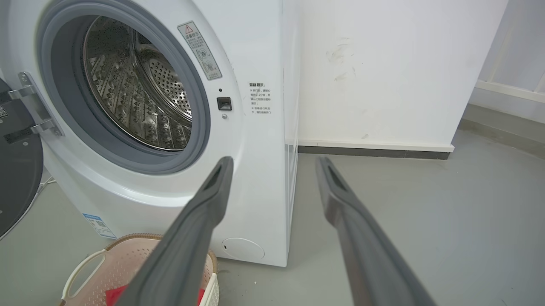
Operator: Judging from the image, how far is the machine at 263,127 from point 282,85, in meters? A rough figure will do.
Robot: 0.07
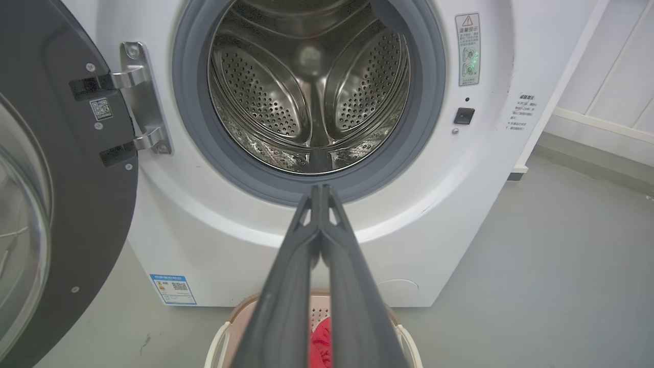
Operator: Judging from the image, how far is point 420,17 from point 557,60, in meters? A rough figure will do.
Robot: 0.17
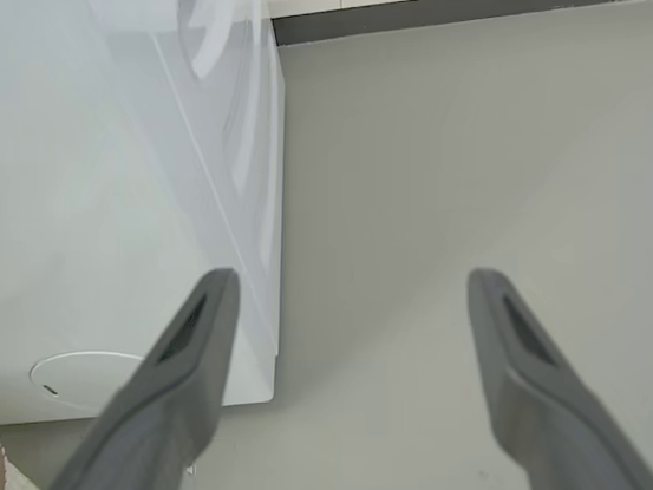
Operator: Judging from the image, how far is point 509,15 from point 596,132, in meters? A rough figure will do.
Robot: 0.28
